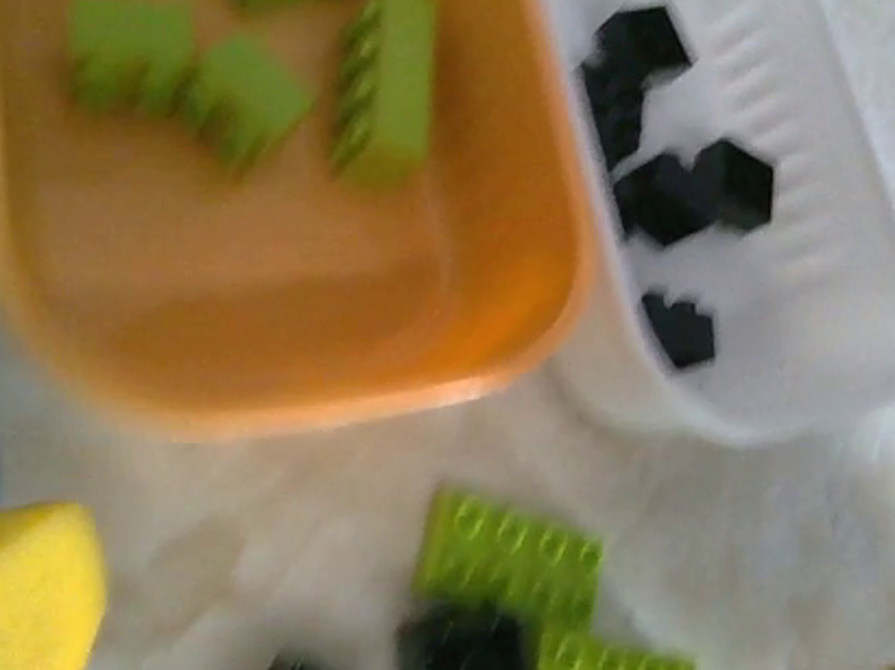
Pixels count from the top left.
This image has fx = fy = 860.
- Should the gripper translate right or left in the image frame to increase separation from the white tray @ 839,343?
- Left.
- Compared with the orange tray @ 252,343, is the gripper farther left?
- Nope.
